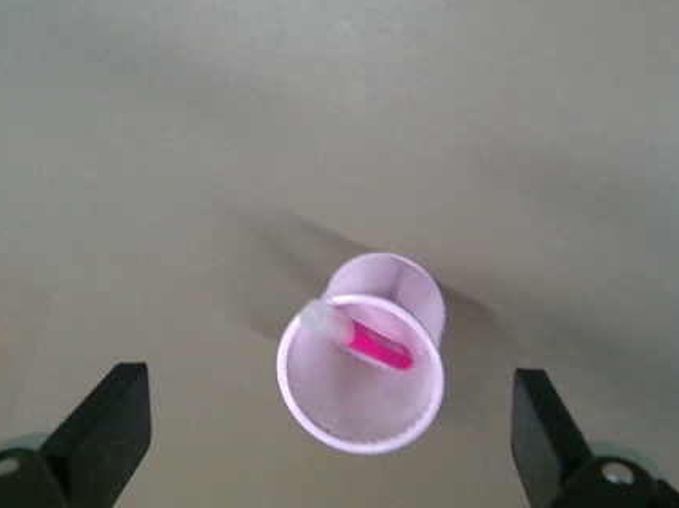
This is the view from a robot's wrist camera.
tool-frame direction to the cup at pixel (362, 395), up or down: down
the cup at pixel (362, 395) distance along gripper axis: 21.0 centimetres
